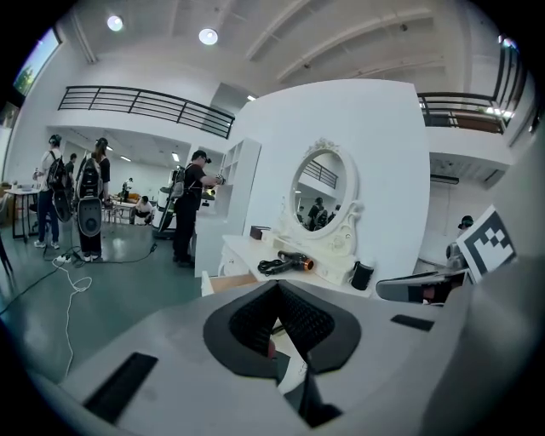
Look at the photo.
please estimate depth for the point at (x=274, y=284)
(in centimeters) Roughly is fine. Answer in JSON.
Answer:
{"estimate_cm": 10}
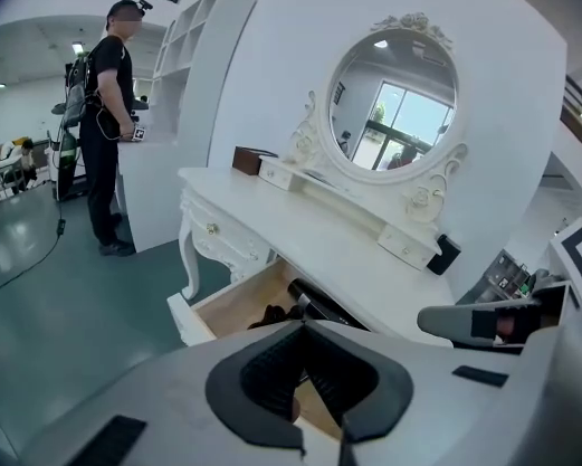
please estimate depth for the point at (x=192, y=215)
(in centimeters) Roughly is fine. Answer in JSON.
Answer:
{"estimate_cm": 52}
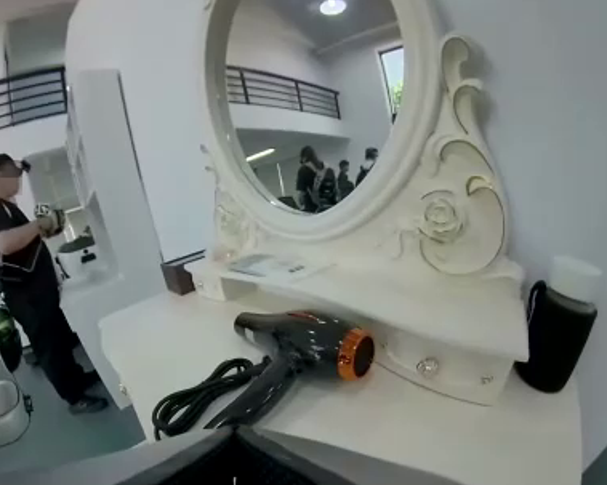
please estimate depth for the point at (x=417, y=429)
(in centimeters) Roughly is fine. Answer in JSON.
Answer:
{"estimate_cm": 20}
